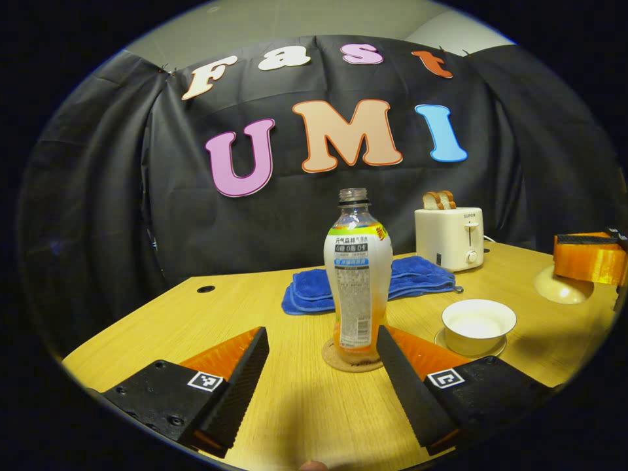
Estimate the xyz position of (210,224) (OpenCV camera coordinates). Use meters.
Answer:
(-0.364, -0.045, 0.674)

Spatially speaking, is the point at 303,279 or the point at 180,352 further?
the point at 303,279

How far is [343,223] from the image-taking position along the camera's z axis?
0.575ft

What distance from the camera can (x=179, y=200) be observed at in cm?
61.4

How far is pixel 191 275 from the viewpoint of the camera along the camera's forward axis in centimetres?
64.8

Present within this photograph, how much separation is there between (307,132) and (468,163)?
651mm

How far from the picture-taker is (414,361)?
0.083 metres

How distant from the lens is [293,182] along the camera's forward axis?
0.671 meters

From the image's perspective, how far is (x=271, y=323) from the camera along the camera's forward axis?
30.8 centimetres

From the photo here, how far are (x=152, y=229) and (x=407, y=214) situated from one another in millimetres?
908

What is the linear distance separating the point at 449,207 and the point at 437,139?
44.0 centimetres

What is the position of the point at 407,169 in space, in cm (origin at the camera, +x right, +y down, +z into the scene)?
(33.8, -27.4, 67.1)

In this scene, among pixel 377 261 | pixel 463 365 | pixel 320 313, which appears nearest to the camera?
pixel 463 365

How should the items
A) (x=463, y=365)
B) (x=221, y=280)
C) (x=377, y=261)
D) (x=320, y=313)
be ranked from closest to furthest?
(x=463, y=365) < (x=377, y=261) < (x=320, y=313) < (x=221, y=280)

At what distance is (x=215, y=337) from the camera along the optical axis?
0.857 feet

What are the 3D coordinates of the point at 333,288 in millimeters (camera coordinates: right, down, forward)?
(17, 55, 183)

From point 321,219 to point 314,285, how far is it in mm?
349

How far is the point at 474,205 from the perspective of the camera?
0.639m

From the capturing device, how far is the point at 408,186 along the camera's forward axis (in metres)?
0.675

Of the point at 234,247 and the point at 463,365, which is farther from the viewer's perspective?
the point at 234,247

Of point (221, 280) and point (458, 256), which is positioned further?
point (221, 280)

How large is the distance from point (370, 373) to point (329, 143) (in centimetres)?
71.7

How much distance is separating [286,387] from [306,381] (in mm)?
23
